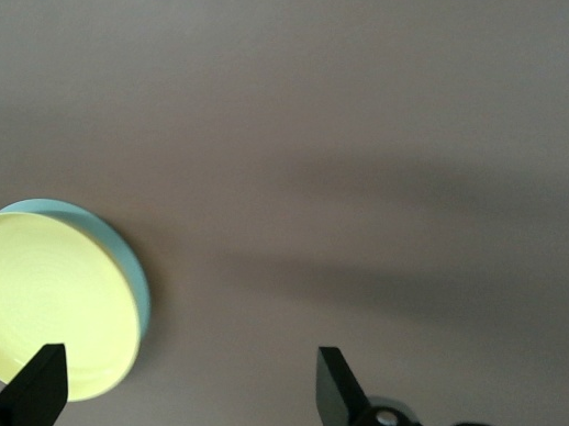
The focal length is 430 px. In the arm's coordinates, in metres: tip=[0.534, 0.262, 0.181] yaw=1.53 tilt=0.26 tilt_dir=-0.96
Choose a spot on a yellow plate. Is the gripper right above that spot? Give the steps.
Yellow plate: pixel (35, 300)
Where the gripper would land: (256, 216)
Offset right in the picture ~ -0.190 m
Offset up in the picture ~ -0.078 m
Picture right, in the arm's axes = (cos(yaw), sin(yaw)) = (cos(1.53), sin(1.53)) = (0.041, 0.999)
Picture up, in the arm's axes = (-sin(yaw), cos(yaw)) = (-0.999, 0.041)
Move = offset right * picture right + offset up * picture up = -0.190 * (0.041, 0.999) + (-0.078) * (-0.999, 0.041) = (0.070, -0.193) m
Goal = tip + move = (0.534, 0.262) + (0.070, -0.193) = (0.604, 0.069) m
Length of the move = sqrt(0.070**2 + (-0.193)**2) = 0.205 m
Lined up (within 0.02 m)? 0.205 >= 0.02, so no
